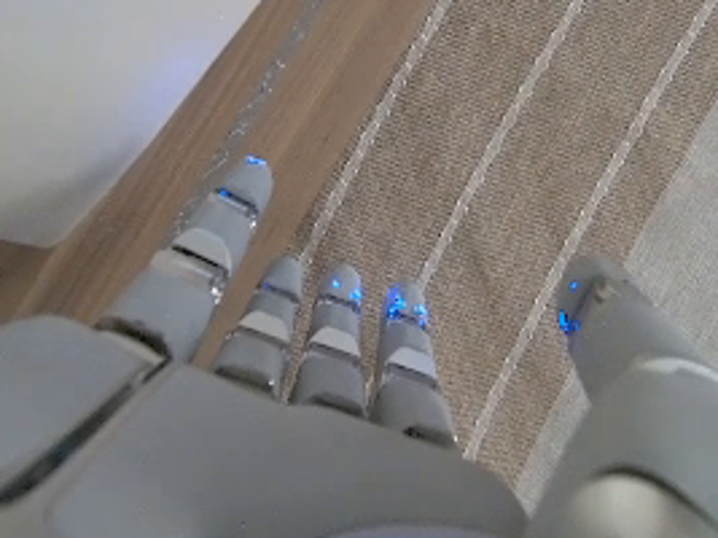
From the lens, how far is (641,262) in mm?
560

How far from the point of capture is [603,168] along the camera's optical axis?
563 millimetres

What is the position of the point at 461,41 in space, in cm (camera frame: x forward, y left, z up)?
(56.8, -9.9, 20.0)

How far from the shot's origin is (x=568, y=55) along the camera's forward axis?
56.8cm

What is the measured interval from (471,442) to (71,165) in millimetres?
453

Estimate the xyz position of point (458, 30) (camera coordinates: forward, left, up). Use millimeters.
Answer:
(569, -96, 210)

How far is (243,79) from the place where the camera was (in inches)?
10.50

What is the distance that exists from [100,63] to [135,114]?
0.032 meters

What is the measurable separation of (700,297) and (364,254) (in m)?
0.322

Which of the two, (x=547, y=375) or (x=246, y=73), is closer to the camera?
(x=246, y=73)

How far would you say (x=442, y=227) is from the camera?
1.845 feet

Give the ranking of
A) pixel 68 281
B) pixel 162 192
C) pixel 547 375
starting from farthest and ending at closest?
pixel 547 375
pixel 162 192
pixel 68 281

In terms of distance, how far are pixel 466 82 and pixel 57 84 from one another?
46.0cm

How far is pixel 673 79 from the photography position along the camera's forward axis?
1.854ft

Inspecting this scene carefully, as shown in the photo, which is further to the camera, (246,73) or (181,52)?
(246,73)

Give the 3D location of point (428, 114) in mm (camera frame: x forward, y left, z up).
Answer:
(566, -67, 135)

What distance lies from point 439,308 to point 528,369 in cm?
9.9

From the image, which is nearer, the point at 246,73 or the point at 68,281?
the point at 68,281

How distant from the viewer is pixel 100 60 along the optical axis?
172 mm

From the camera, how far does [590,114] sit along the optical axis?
565 mm

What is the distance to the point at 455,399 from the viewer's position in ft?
1.829

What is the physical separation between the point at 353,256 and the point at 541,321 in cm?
18.6

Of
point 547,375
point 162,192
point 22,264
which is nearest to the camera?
point 22,264
